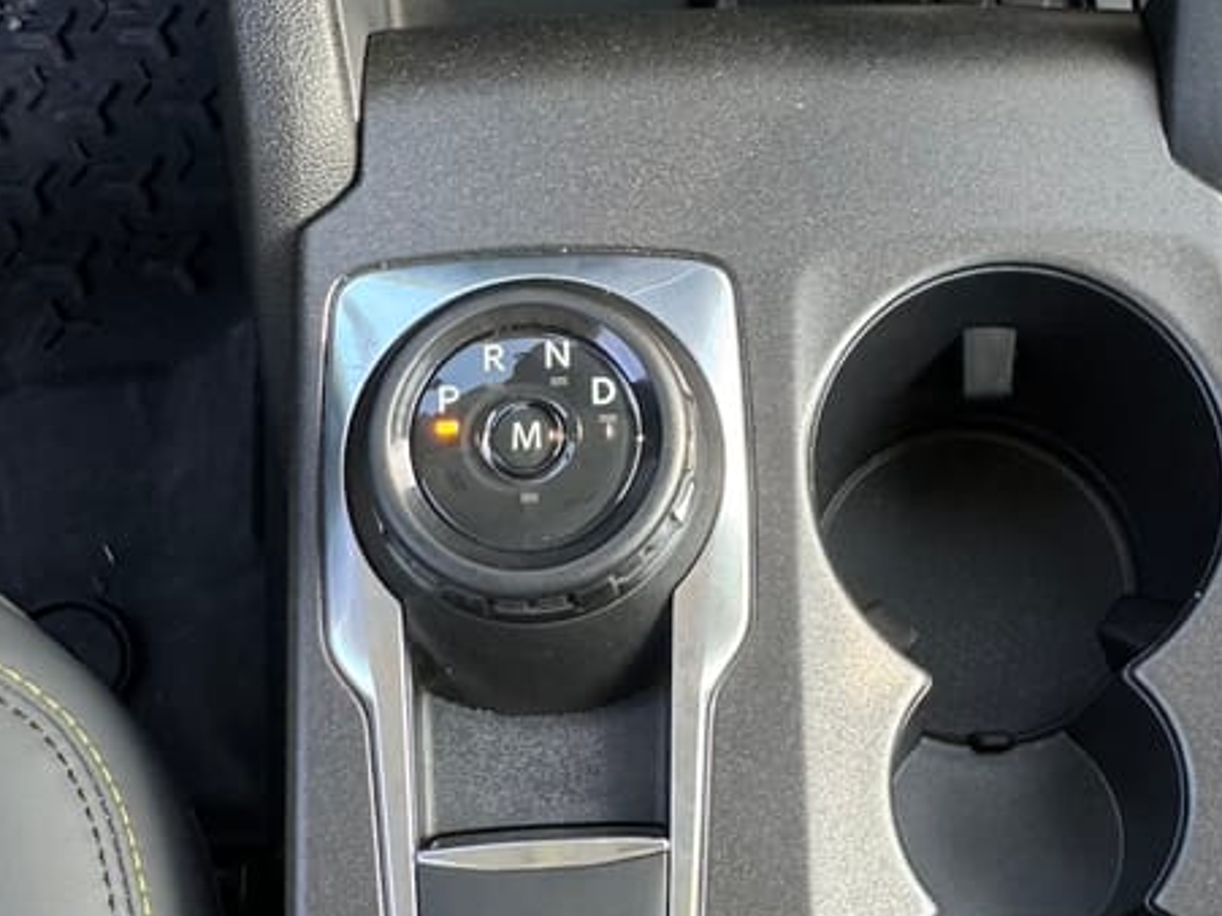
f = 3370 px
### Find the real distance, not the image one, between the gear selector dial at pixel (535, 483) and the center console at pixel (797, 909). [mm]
95

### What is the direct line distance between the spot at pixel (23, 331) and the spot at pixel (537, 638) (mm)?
375

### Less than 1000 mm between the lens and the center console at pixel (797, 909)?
Yes.

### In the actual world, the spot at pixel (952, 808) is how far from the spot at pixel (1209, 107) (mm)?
159

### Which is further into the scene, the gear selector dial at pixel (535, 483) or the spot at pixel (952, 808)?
spot at pixel (952, 808)

